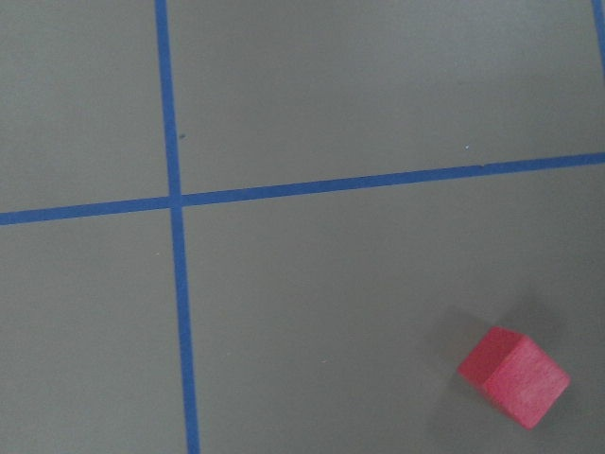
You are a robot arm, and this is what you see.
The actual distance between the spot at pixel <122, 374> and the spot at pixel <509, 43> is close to 0.446 metres.
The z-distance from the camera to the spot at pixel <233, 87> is 0.382 metres.
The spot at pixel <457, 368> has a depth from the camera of 0.376 metres.
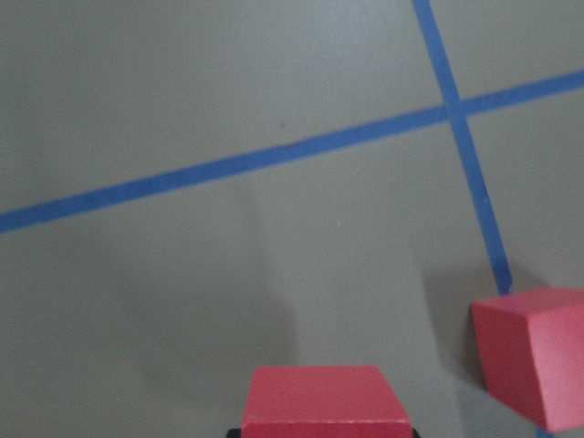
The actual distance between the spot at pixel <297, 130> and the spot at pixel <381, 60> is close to 0.064 metres.
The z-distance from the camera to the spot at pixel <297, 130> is 0.236 metres.
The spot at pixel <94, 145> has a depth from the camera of 0.229 metres.
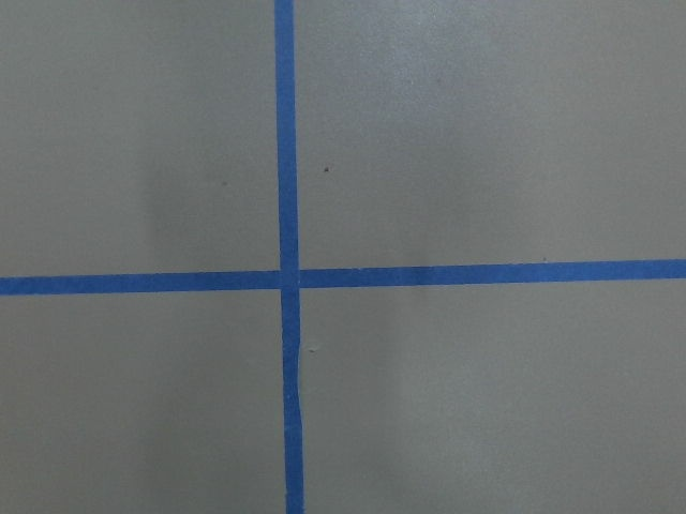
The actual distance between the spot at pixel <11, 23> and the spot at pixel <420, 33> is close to 0.226 metres.
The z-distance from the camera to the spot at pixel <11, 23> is 0.272 metres.
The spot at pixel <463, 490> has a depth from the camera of 0.272 metres.
